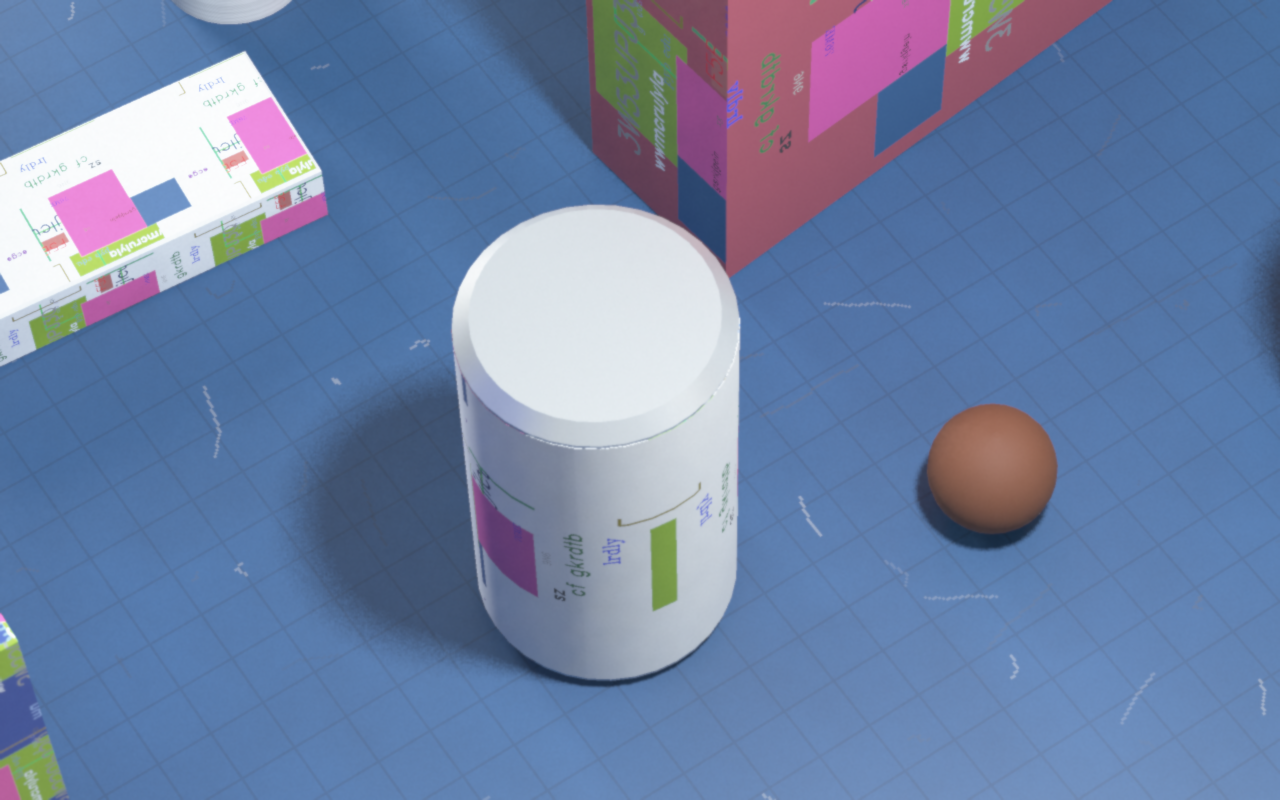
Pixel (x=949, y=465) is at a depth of ninety-seven centimetres.
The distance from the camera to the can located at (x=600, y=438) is eighty-six centimetres.
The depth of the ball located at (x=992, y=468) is ninety-six centimetres.
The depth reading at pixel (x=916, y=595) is ninety-eight centimetres.
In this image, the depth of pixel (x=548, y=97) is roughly one hundred six centimetres.
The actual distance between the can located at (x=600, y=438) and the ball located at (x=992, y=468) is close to fourteen centimetres.
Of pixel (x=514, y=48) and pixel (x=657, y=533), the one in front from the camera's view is pixel (x=657, y=533).
